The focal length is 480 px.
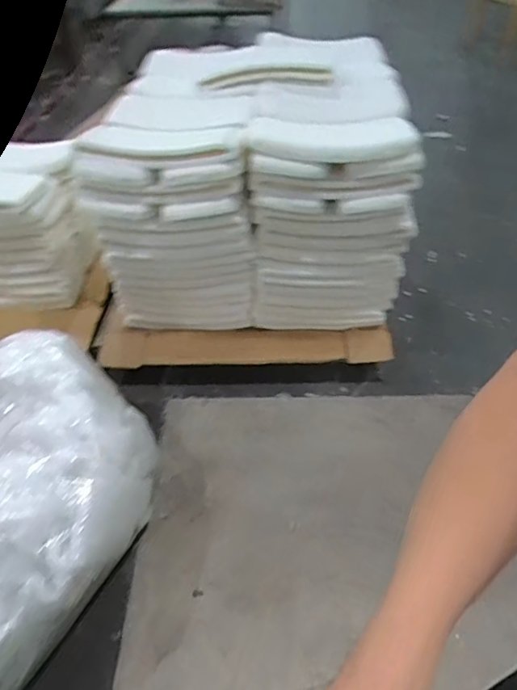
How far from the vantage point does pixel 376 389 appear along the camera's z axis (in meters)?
1.65

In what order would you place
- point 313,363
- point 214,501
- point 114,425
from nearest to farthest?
1. point 114,425
2. point 214,501
3. point 313,363

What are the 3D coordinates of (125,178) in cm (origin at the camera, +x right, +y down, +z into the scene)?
(-35.2, -44.2, 128.0)

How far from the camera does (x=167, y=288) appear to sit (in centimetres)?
156.0

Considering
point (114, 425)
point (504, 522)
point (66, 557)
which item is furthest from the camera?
point (114, 425)

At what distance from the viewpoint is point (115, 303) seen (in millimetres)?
1672

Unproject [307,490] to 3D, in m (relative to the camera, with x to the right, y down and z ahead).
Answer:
(0.146, 0.432, 1.439)

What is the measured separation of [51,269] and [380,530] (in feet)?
4.51

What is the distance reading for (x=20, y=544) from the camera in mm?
1003

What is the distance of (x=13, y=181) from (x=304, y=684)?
5.584 ft

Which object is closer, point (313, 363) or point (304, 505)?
point (304, 505)

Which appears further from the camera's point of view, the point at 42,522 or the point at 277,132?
the point at 277,132

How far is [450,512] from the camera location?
319mm

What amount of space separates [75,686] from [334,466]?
2.825 ft

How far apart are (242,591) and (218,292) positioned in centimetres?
87.4

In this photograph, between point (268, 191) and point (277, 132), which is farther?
point (277, 132)

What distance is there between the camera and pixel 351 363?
163.4cm

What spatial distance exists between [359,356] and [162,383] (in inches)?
27.02

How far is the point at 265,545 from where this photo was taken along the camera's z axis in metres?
1.32

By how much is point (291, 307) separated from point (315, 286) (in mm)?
109

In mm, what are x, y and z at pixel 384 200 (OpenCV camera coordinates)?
(346, -395, 1322)

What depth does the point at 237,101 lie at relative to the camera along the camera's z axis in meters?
1.55

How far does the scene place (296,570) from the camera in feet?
4.20
